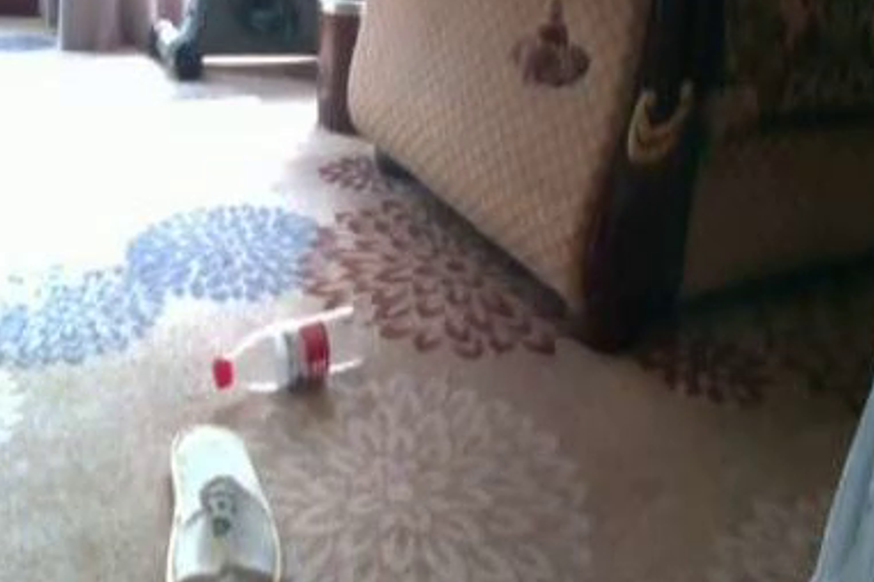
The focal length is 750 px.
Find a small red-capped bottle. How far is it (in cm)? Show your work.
Location: (281, 356)
Edges: (214, 373), (362, 338)
Size in the image = sqrt((362 - 214)^2 + (373 - 338)^2) = 152 px
Real size ≈ 20.6 cm
Depth = focal length * real size / size in the image = 750 * 20.6 / 152 = 101.6 cm
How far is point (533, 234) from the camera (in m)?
1.167
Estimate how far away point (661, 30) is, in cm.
100.3
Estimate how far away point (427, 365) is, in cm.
107.7
